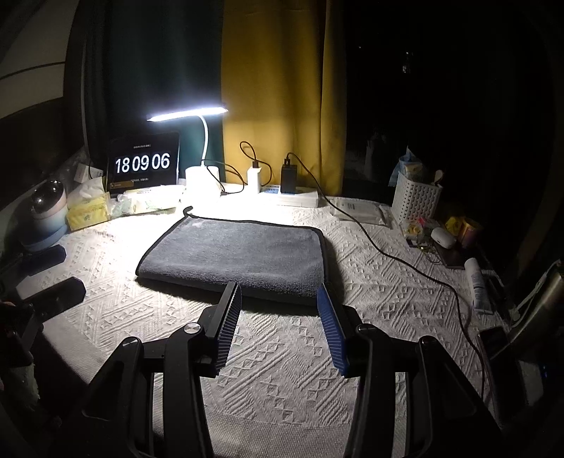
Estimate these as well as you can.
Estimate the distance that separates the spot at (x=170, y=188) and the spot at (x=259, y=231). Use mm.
286
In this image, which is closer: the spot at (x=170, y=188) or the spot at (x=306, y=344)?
spot at (x=306, y=344)
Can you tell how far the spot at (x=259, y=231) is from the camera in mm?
415
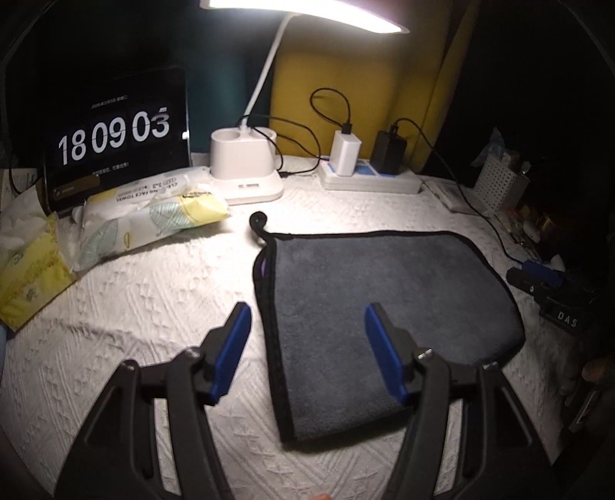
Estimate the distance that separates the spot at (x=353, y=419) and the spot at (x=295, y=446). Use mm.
45
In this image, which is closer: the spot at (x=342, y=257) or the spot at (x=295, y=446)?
spot at (x=295, y=446)
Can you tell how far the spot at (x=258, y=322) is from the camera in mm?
184
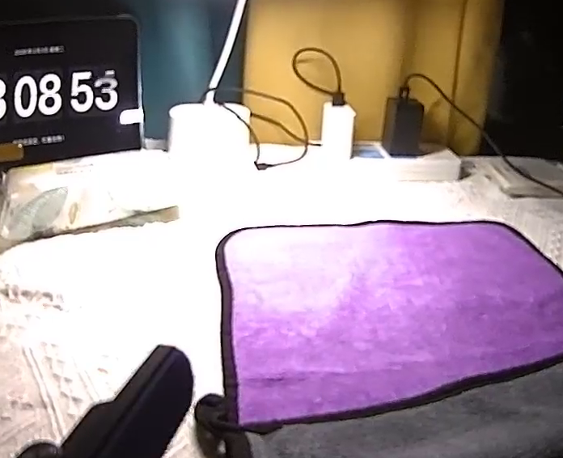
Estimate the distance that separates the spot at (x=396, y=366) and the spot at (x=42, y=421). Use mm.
225
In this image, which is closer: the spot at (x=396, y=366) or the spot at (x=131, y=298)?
spot at (x=396, y=366)
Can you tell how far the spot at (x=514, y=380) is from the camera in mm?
280
